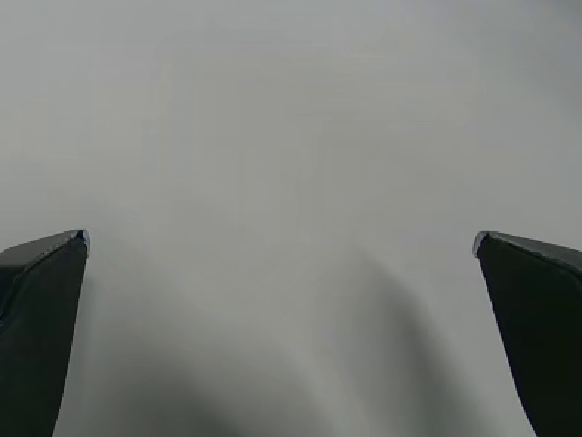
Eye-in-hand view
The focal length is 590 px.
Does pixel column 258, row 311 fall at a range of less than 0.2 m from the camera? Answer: yep
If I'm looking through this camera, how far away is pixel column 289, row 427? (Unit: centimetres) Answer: 11.0 cm
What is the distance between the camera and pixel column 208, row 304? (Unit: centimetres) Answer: 12.3 cm
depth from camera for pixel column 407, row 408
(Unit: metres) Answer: 0.117 m
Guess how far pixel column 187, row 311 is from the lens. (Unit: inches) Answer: 4.8 in
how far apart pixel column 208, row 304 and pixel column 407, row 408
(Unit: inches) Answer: 1.8 in
